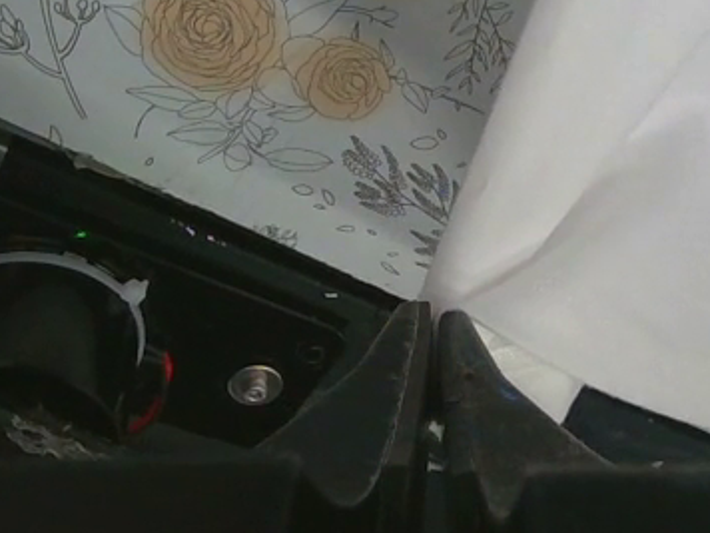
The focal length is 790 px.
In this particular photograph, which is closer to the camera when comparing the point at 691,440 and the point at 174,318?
the point at 174,318

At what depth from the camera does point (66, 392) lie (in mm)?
218

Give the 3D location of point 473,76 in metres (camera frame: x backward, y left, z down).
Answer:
(-0.240, -0.037, -0.059)

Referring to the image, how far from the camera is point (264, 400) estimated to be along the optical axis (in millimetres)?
309

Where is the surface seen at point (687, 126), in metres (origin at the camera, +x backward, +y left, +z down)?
(-0.252, -0.112, -0.047)

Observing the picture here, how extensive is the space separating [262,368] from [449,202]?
9.5 cm

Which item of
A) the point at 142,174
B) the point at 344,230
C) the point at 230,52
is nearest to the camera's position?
the point at 230,52

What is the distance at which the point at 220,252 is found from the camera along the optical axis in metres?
0.271

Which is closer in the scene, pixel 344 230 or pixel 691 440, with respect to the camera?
pixel 344 230

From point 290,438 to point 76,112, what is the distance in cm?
17.6

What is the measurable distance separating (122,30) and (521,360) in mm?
177

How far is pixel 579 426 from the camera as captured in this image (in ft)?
1.132

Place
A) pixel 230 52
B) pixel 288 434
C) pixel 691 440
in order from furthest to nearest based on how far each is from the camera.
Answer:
pixel 691 440, pixel 230 52, pixel 288 434

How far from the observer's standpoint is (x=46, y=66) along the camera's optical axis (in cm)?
22.5

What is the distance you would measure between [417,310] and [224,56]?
0.123 m

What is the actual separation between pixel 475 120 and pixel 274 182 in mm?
68

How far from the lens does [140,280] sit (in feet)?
0.869

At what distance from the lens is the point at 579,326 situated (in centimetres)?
29.3

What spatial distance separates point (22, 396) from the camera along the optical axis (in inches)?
7.63

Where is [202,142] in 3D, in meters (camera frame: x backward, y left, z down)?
(-0.244, 0.046, -0.038)

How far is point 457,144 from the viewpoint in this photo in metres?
0.254

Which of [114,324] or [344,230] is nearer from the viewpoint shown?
[114,324]

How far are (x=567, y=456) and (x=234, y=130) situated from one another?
184 millimetres
